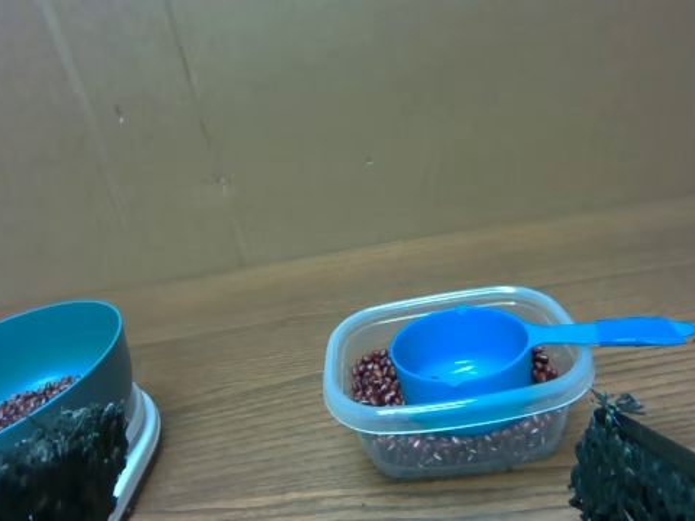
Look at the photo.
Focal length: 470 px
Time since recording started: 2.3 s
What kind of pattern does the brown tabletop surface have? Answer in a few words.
Streaky wood grain
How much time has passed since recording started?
2.3 seconds have passed since recording started.
What's the distance from my viewpoint to the bowl at 7,382 in metres? Tell me briefly.
Roughly 0.384 metres.
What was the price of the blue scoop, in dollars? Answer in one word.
Unknown
From the camera, how far is the tub at 398,453 in metres? Tell me briefly.
Close to 0.277 metres.
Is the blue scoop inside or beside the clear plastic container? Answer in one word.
Inside
